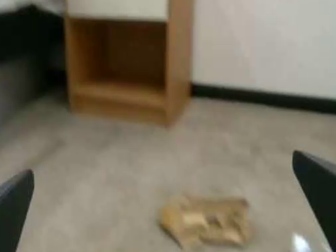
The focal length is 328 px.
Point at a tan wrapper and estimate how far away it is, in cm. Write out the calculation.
Position in the image: (205, 221)
Edges: (160, 223), (248, 219)
Size in pixels = sqrt((248 - 160)^2 + (223 - 219)^2) = 88 px
True size: about 17.6 cm
Distance from the camera = focal length * true size / size in pixels = 328 * 17.6 / 88 = 65.6 cm
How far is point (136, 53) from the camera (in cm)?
137.2
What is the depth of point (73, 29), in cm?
118.5
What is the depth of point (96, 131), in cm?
109.2
